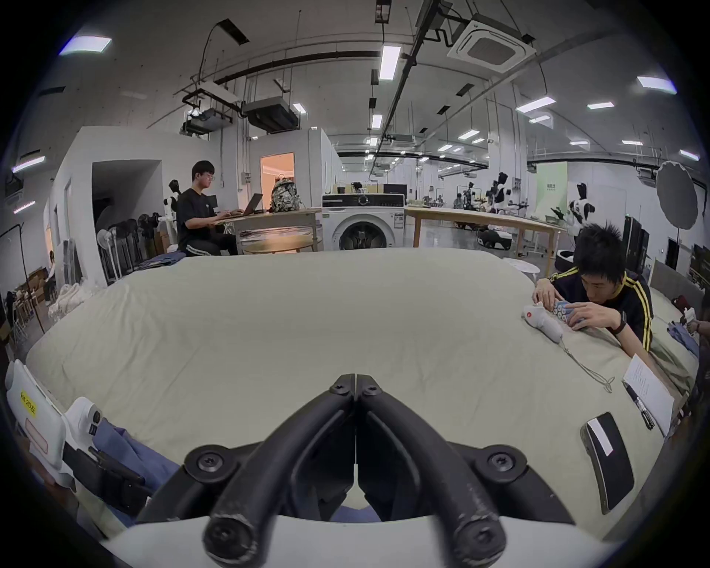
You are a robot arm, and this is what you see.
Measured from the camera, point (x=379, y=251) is 3.2 feet away.
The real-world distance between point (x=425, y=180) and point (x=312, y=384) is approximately 28.1 feet.
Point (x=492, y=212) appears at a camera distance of 11.9 feet.
